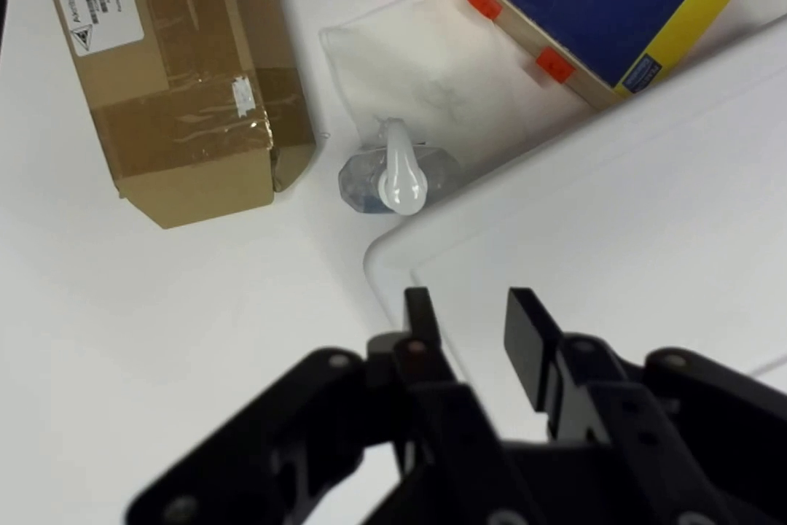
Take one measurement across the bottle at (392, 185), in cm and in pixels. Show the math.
True size ≈ 5.6 cm
Endpoints: (368, 213), (429, 146)
Size in pixels = √((429 − 368)² + (213 − 146)²) = 91 px
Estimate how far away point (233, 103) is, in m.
0.352
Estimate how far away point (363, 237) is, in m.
0.435
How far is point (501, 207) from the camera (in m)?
0.305
